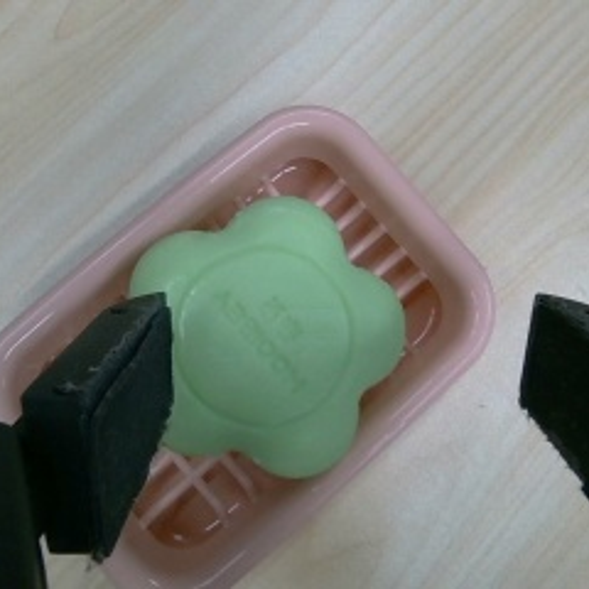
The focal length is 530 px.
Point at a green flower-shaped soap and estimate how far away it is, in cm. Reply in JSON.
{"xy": [285, 315], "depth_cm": 11.6}
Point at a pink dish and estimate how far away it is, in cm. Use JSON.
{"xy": [217, 511], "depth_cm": 14.9}
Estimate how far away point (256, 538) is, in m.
0.136
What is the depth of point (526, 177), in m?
0.178
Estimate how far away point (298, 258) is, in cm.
11.8
